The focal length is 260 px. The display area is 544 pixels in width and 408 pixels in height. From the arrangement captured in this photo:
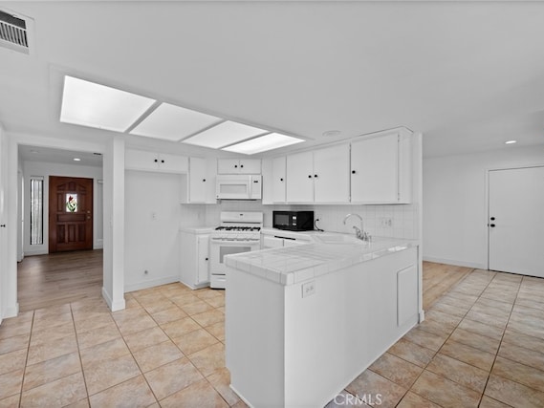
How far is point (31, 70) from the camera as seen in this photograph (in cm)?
159

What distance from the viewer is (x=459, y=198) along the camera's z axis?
5.53 meters

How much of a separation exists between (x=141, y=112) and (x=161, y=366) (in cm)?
217

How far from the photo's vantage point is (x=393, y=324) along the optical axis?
250 centimetres

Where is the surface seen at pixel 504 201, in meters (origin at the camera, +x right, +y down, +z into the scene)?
(4.21, -0.05, 5.03)

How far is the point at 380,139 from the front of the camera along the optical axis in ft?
10.4

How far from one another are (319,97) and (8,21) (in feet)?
6.14

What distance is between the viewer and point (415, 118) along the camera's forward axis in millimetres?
2697

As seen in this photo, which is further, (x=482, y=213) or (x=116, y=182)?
(x=482, y=213)

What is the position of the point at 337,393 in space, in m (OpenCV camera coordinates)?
(0.45, 1.31, 1.85)

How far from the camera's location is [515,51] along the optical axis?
1528 mm

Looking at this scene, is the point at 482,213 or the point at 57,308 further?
the point at 482,213

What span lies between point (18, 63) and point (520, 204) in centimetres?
684

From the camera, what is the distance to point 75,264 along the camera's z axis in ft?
18.0

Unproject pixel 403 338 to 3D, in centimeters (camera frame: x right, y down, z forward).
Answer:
(129, 132, 267)

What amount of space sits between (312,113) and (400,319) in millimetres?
2136

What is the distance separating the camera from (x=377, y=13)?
3.92 feet

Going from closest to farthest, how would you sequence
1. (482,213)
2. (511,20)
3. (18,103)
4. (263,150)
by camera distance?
(511,20), (18,103), (263,150), (482,213)

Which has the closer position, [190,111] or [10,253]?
[190,111]

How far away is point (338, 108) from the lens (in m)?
2.38

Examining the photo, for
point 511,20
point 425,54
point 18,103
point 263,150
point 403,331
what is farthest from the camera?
point 263,150

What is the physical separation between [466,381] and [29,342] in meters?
3.76

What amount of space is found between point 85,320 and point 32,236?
5172mm
